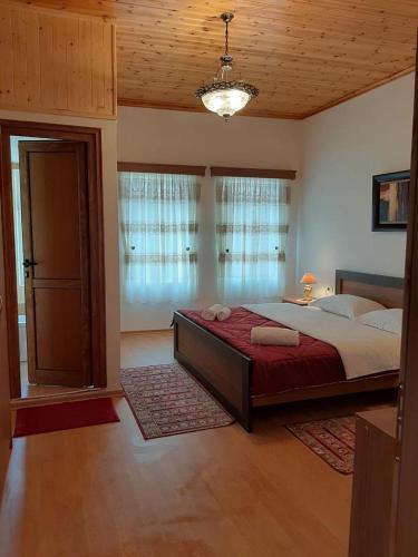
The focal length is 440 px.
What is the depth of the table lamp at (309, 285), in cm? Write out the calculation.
Endpoints: (310, 272), (305, 301)
Real size ~ 38.5 cm
Size in the image = sqrt((310 - 305)**2 + (301 - 272)**2) = 29 px
Depth = focal length * real size / size in the image = 440 * 38.5 / 29 = 584.1 cm
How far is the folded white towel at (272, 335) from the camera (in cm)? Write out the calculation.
Endpoints: (250, 335), (299, 337)
Real size ~ 37.5 cm
Size in the image = sqrt((299 - 250)**2 + (337 - 335)**2) = 49 px
Depth = focal length * real size / size in the image = 440 * 37.5 / 49 = 336.7 cm
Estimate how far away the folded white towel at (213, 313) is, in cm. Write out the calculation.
Endpoints: (200, 316), (222, 307)
Real size ~ 22.4 cm
Size in the image = sqrt((222 - 200)**2 + (316 - 307)**2) = 24 px
Depth = focal length * real size / size in the image = 440 * 22.4 / 24 = 410.7 cm
